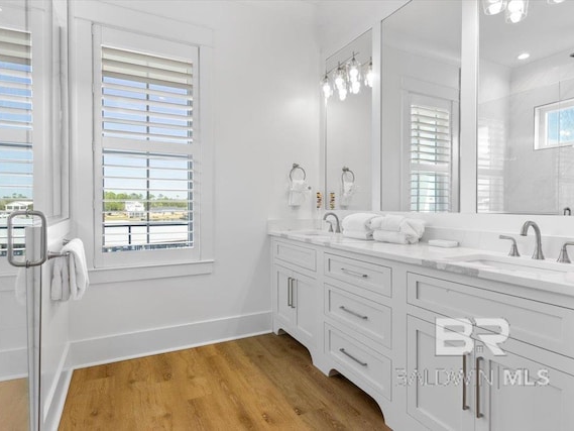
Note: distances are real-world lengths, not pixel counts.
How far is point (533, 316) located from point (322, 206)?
85.8 inches

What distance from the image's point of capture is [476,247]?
6.08ft

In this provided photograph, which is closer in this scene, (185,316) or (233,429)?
(233,429)

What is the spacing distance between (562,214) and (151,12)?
2.81m

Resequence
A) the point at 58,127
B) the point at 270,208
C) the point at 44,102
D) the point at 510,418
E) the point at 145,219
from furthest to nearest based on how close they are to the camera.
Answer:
the point at 270,208, the point at 145,219, the point at 58,127, the point at 44,102, the point at 510,418

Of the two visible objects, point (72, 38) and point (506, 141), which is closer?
point (506, 141)

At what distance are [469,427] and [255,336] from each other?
6.07ft

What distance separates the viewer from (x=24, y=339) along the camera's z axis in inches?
40.1

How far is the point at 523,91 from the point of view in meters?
1.68

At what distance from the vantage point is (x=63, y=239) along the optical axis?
1.92 meters

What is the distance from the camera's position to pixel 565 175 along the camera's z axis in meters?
1.53

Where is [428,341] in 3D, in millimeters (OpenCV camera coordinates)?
(599, 535, 1476)

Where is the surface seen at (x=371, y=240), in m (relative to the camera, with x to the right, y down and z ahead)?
(0.54, 0.16, 2.21)

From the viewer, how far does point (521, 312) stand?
1.13 meters

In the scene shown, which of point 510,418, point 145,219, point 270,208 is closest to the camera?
point 510,418

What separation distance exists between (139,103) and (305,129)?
4.57 feet

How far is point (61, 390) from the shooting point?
6.19 ft

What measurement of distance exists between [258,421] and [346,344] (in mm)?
623

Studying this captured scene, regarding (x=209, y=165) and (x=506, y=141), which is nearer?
(x=506, y=141)

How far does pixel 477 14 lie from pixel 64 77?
2.39 meters

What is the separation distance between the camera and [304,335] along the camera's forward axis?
2458 mm

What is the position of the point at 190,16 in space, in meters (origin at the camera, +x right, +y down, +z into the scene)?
(-0.74, -1.51, 2.64)

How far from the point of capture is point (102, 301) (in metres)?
2.41
